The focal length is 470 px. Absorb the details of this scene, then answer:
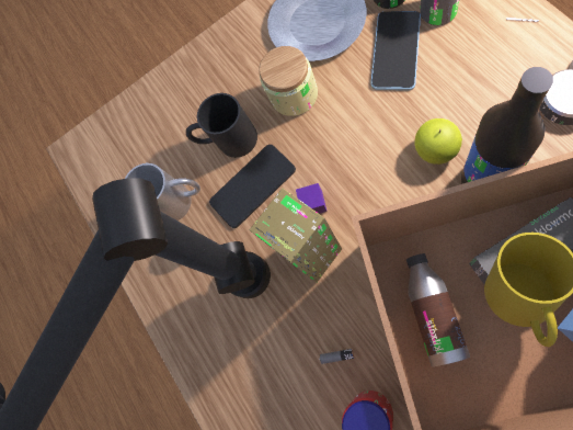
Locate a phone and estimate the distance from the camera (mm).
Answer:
(252, 185), 824 mm

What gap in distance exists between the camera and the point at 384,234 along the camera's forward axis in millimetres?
703

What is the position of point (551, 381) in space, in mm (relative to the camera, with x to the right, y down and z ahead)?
(367, 230, 651)

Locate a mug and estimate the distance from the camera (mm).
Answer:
[221, 119], 847 mm

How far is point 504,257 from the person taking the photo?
0.61 meters

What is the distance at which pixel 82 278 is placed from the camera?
1.448ft

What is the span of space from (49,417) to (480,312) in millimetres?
1652

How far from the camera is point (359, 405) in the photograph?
581mm

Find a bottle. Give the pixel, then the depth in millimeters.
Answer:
(435,314), 656 millimeters

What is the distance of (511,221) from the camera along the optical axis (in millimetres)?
717

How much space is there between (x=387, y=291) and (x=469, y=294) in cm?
12.1

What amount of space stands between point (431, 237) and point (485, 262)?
10.3 cm

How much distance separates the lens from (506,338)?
0.68 meters

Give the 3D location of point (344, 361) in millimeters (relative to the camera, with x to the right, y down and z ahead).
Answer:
(88, 221, 722)

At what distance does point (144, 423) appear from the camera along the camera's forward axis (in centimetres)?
167.0

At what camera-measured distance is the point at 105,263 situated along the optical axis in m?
0.43
